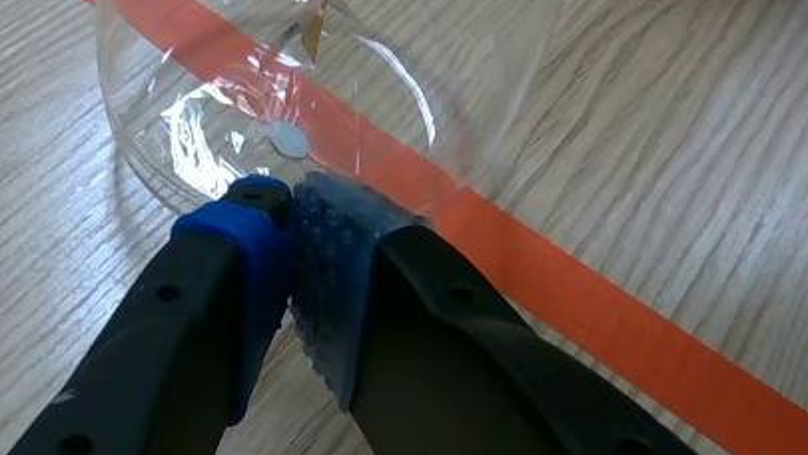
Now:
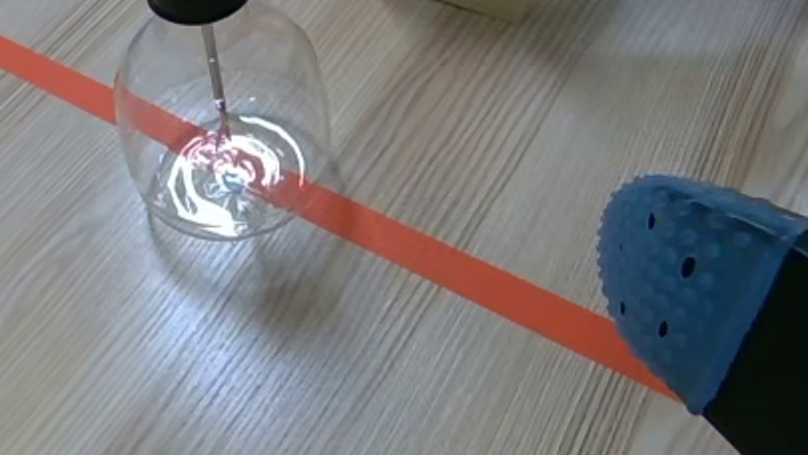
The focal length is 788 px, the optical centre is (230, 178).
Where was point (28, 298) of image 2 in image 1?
out of view
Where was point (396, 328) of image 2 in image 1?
out of view
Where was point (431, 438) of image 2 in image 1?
out of view
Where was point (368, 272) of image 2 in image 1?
hidden
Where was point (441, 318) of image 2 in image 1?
out of view
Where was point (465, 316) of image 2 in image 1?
out of view
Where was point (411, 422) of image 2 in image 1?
out of view
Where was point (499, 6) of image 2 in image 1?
out of view
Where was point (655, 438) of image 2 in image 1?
out of view
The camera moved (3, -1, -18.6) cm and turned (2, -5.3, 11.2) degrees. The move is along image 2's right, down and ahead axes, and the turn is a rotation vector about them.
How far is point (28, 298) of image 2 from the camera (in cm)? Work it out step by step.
In image 1: out of view, so can't triangulate
Depth ≈ 36.2 cm
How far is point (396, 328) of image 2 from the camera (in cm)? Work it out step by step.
In image 1: out of view, so can't triangulate
Depth ≈ 32.8 cm
